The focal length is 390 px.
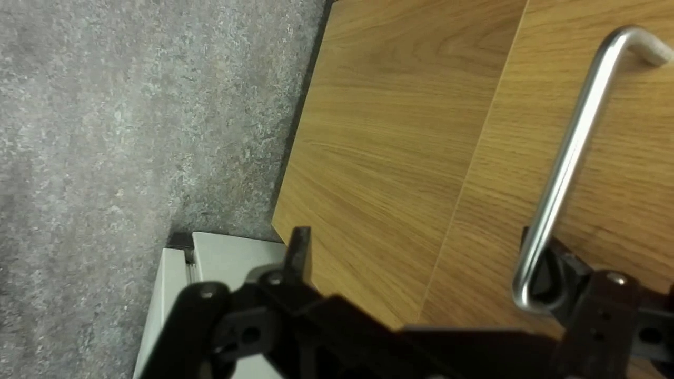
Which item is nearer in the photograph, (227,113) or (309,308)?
(309,308)

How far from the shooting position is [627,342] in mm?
82

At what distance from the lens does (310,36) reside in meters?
0.829

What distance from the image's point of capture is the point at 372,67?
523 millimetres

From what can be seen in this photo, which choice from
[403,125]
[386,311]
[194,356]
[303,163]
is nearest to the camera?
[194,356]

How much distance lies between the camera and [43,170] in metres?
0.721

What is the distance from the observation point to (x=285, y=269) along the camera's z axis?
0.121 meters

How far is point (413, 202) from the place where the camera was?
38.1 cm

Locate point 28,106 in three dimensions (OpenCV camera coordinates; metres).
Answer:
(-0.552, -0.150, 0.689)

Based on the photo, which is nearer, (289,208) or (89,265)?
(289,208)

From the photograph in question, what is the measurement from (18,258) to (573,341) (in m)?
0.941

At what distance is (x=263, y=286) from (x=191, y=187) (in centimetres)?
76.5

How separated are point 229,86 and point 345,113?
0.344m

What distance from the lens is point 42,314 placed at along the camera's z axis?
30.72 inches

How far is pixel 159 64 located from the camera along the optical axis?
0.743 meters

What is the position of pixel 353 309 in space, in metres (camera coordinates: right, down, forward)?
(0.004, 0.029, 0.094)

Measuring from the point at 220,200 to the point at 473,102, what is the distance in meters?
0.642

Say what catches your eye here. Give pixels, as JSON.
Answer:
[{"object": "handle", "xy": [569, 152]}]
